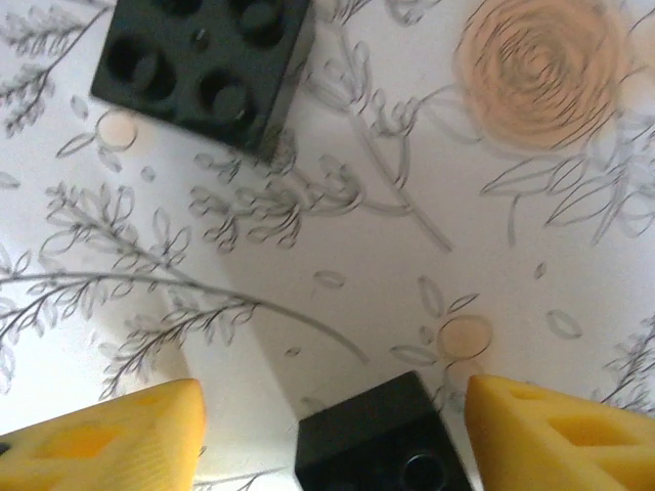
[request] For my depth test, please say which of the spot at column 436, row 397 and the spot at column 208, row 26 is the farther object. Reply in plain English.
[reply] The spot at column 436, row 397 is farther.
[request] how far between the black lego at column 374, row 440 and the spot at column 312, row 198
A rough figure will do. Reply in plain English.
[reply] Close to 2in.
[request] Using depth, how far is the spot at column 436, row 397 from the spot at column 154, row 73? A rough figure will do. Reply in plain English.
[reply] About 4in.
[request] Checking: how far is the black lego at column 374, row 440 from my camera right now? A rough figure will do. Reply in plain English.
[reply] It's 3in away.
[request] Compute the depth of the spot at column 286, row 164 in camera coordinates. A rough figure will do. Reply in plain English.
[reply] 4in.
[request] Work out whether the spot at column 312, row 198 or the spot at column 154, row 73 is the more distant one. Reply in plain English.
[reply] Looks like the spot at column 312, row 198.
